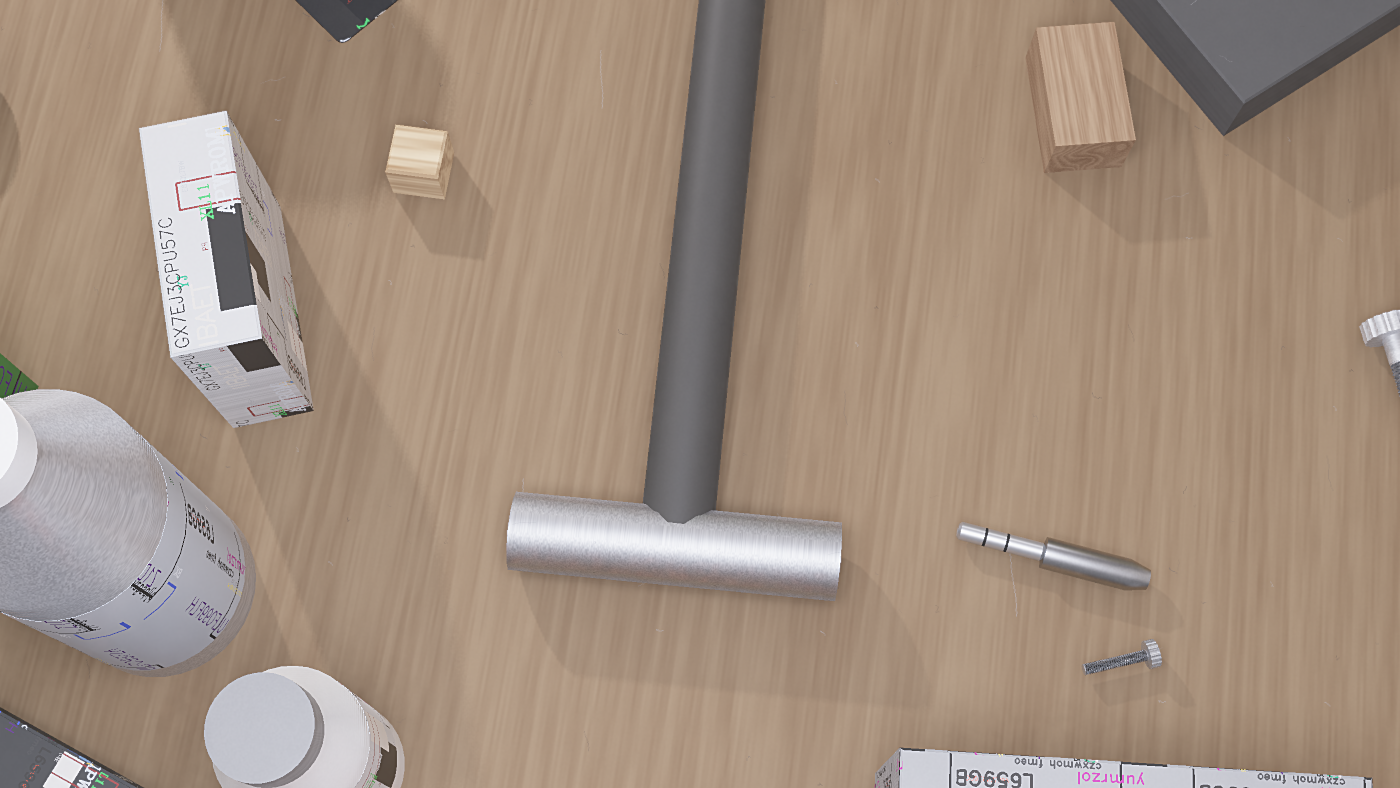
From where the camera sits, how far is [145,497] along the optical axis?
1.542ft

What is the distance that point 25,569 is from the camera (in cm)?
45.1

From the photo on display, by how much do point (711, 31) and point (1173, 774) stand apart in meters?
0.306

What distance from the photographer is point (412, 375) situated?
0.608m

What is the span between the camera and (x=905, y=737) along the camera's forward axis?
1.865 feet

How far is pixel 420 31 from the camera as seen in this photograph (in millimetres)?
651

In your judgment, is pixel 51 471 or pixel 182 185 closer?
pixel 51 471

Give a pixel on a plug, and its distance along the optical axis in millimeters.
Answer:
(1063, 557), 576 millimeters

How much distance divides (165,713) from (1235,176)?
0.426 m

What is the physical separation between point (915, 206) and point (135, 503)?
0.301 meters

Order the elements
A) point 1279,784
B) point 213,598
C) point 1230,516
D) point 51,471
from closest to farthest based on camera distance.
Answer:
point 51,471
point 1279,784
point 213,598
point 1230,516

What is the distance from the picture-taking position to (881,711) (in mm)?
571

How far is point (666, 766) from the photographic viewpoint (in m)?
0.566

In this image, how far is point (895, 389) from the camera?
60.6 cm

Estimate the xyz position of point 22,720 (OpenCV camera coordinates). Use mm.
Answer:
(-225, 108, 566)

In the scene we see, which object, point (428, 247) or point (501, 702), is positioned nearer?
point (501, 702)

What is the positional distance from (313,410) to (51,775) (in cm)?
14.7

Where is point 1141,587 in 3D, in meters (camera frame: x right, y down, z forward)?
(0.149, 0.065, 0.577)

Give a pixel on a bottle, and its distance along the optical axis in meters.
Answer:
(299,734), 0.464 meters
